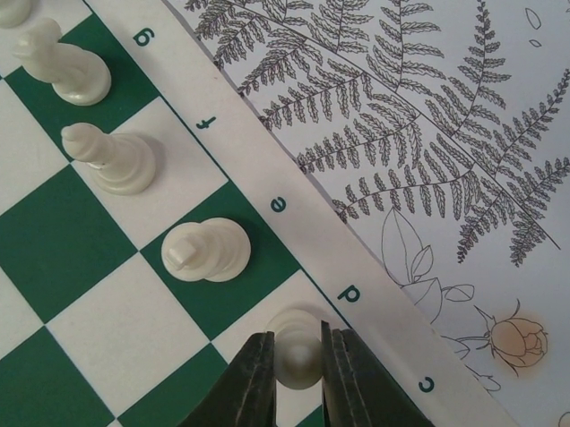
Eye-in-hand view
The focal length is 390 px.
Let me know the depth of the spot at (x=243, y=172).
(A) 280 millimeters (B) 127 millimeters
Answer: (B) 127 millimeters
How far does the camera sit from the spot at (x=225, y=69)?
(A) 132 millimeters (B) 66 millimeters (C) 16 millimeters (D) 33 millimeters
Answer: (A) 132 millimeters
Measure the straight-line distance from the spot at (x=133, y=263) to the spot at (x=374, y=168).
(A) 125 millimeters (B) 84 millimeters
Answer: (B) 84 millimeters
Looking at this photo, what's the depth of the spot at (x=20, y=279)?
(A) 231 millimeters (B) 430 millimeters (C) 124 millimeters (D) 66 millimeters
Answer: (C) 124 millimeters
